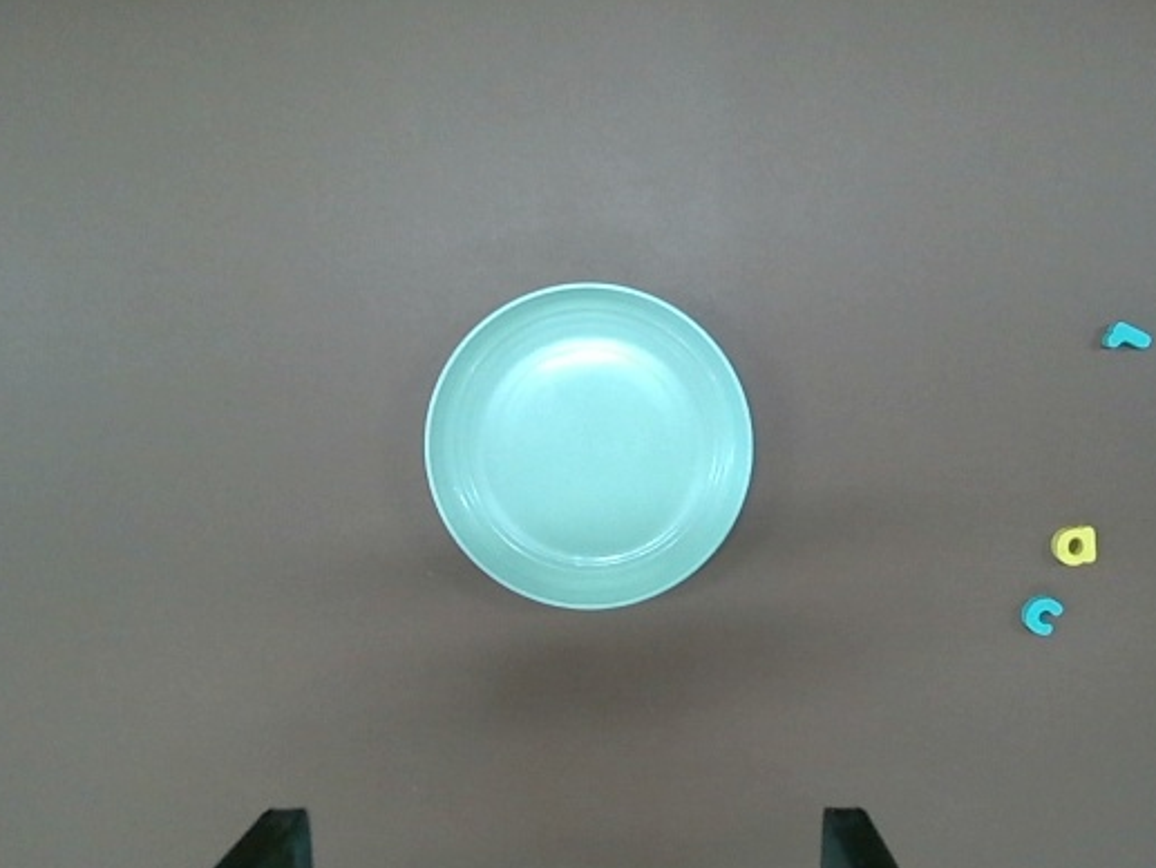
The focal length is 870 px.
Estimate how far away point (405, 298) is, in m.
0.532
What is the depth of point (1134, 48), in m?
0.512
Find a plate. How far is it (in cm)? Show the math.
Pixel: (589, 421)
Edges: (425, 446), (752, 446)
Apparent size = 752 - 425 = 327 px
Real size ~ 19.7 cm
Distance from the camera = focal length * real size / apparent size = 870 * 19.7 / 327 = 52.4 cm
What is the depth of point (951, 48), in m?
0.511
